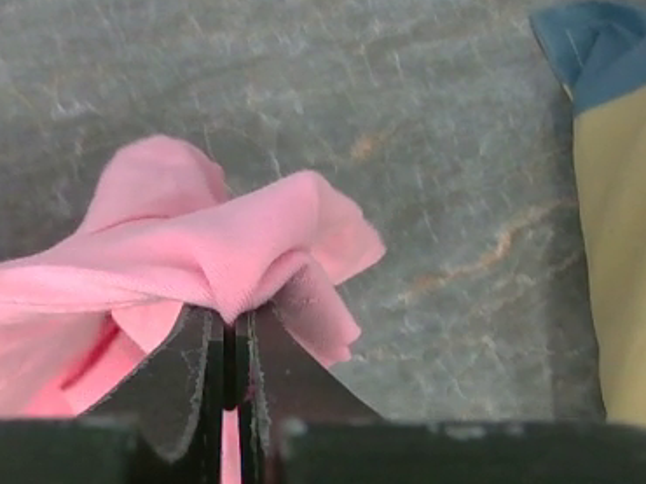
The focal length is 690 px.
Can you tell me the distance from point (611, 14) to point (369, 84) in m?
0.177

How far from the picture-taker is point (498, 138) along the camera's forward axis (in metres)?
0.487

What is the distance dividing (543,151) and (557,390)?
0.160 m

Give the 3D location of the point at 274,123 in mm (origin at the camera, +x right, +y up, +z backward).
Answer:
(-34, 83, -471)

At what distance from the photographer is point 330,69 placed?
48.2 cm

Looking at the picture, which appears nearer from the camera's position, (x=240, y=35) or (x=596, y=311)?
(x=596, y=311)

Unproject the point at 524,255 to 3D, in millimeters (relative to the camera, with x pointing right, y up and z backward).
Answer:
(133, -8, -475)

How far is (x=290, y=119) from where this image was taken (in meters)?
0.473

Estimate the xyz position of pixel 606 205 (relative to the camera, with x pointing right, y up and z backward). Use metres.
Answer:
(0.168, 0.023, -0.429)

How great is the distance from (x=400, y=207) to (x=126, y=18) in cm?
23.7

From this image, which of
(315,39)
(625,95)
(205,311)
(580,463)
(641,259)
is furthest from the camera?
(315,39)

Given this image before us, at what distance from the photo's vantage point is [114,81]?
0.463 m

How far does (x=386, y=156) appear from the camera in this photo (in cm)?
47.6

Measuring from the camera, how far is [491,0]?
19.86 inches

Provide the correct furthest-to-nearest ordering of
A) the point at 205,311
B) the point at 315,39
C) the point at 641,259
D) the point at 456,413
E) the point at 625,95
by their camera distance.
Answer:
the point at 315,39
the point at 456,413
the point at 625,95
the point at 641,259
the point at 205,311

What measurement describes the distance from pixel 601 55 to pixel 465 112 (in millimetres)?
96

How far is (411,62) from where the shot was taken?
49.0 centimetres

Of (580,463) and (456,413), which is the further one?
(456,413)

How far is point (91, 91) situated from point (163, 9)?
3.15 inches

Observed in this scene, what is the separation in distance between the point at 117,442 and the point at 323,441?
0.034ft

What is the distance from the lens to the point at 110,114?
0.459 metres

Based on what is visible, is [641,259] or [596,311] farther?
[596,311]

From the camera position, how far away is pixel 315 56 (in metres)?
0.482
